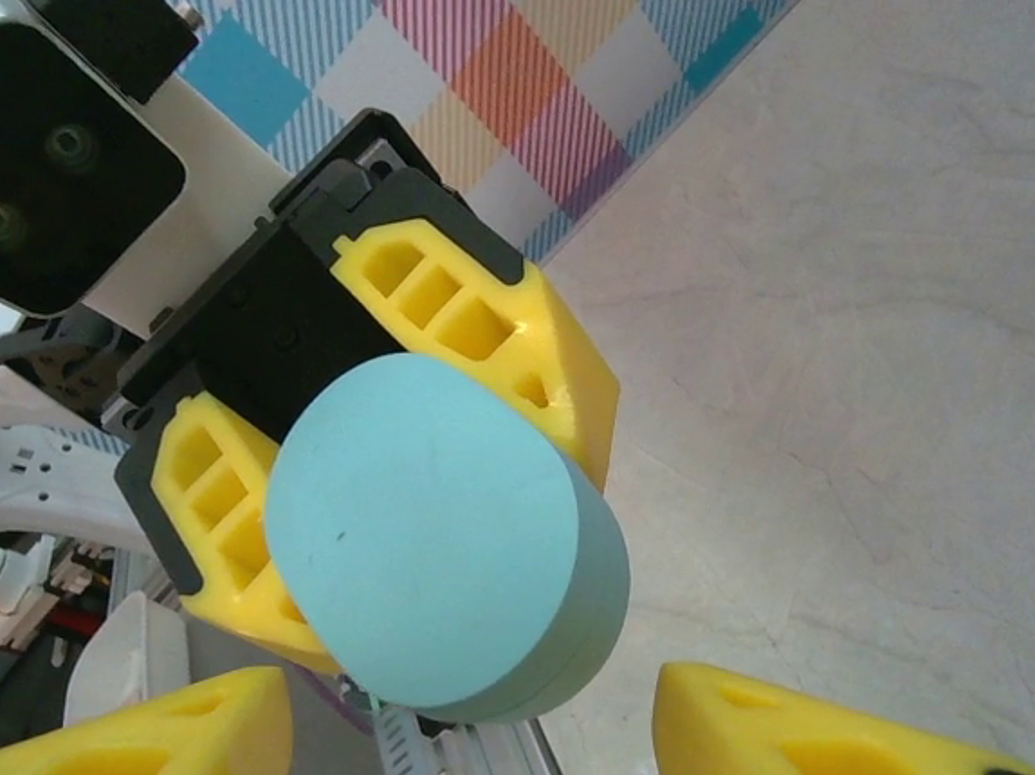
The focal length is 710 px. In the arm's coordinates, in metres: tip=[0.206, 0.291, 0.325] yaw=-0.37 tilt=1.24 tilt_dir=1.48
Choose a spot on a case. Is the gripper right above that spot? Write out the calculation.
Case: pixel (431, 532)
Going straight down, the gripper lands at: (470, 702)
Offset right in the picture ≈ 0.007 m, ignoring height (the point only appears left of the landing spot because of the viewpoint)
Offset up in the picture ≈ 0.015 m
Picture right, in the arm's axes = (cos(yaw), sin(yaw)) = (cos(-0.37), sin(-0.37)) = (0.932, -0.362)
Picture up, in the arm's axes = (-sin(yaw), cos(yaw)) = (0.362, 0.932)
Move = offset right × picture right + offset up × picture up = 0.007 × (0.932, -0.362) + 0.015 × (0.362, 0.932) = (0.012, 0.011) m
Target = tip + move = (0.206, 0.291) + (0.012, 0.011) = (0.218, 0.302) m
Distance to move = √(0.012² + 0.011²) = 0.016 m
Lined up (within 0.02 m)? 0.016 < 0.02, so yes
